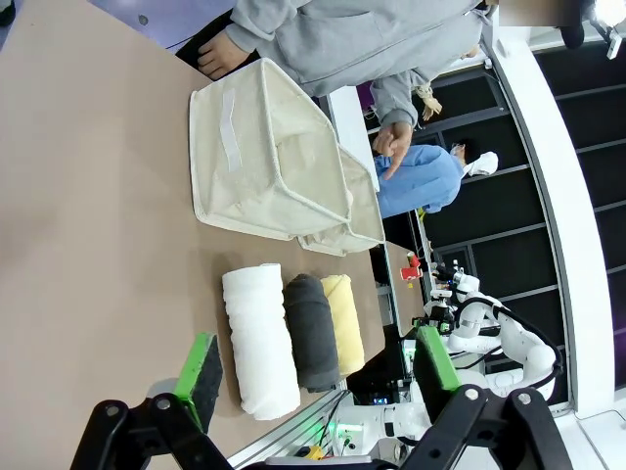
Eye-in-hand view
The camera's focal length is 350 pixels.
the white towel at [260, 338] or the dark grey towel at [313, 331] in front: white towel
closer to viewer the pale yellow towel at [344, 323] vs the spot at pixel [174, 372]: spot at pixel [174, 372]
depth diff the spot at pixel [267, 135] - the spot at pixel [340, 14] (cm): -21.9
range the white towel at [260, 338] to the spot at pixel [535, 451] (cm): 39.8
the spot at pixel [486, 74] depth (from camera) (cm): 400.1
